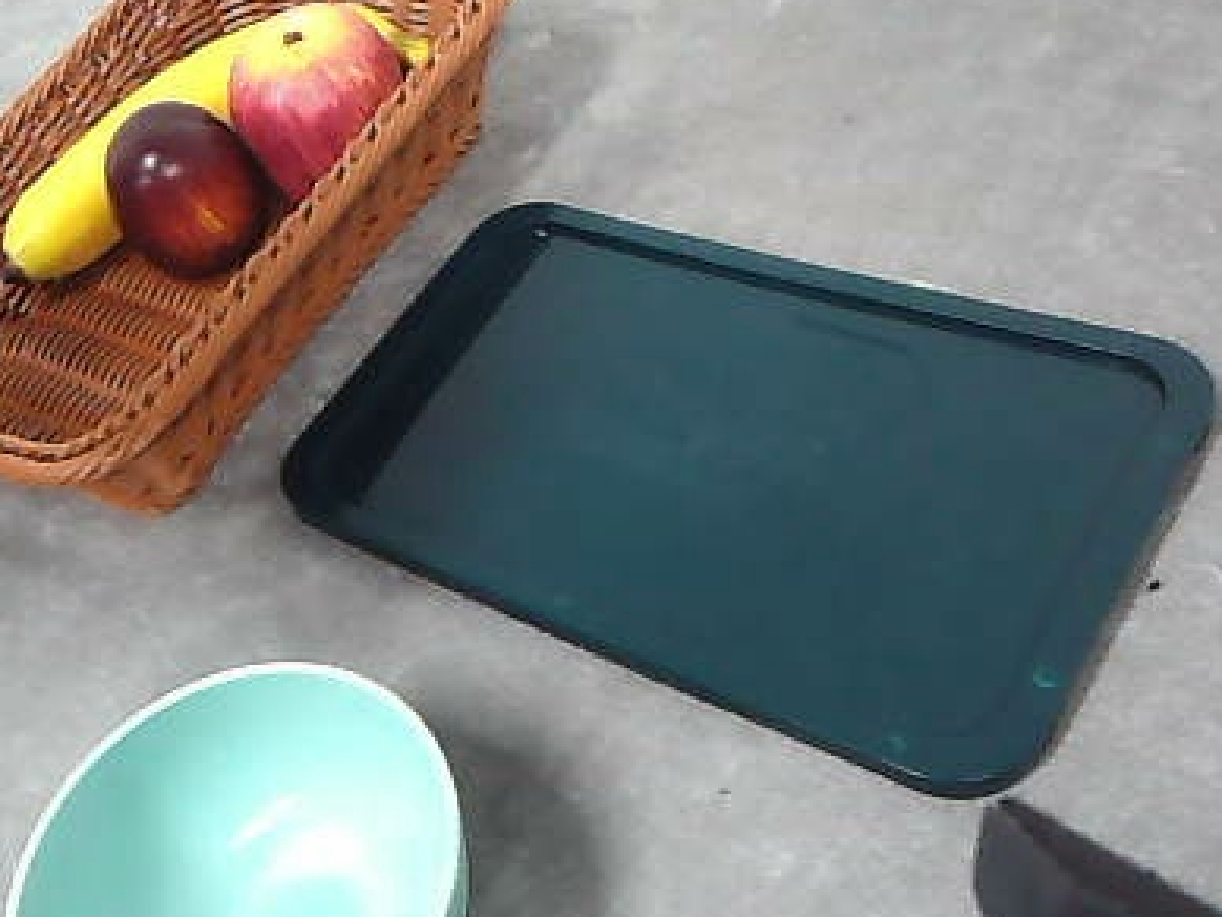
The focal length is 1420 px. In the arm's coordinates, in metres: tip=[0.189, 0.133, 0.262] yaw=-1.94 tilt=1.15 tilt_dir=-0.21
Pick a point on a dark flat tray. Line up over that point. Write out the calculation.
Dark flat tray: pixel (757, 483)
Where the gripper would land: below the picture
Error right in the picture: about 0.020 m
Error up in the picture: about 0.246 m
Picture right, in the arm's axes = (cos(yaw), sin(yaw)) = (cos(-1.94), sin(-1.94)) = (-0.361, -0.933)
Picture up, in the arm's axes = (-sin(yaw), cos(yaw)) = (0.933, -0.361)
Move = error right * picture right + error up * picture up = 0.020 * (-0.361, -0.933) + 0.246 * (0.933, -0.361) = (0.222, -0.107) m
Target = tip + move = (0.189, 0.133) + (0.222, -0.107) = (0.411, 0.026) m
Length of the move = sqrt(0.222^2 + (-0.107)^2) = 0.246 m
Lined up to begin with (within 0.02 m)? 0.246 >= 0.02, so no
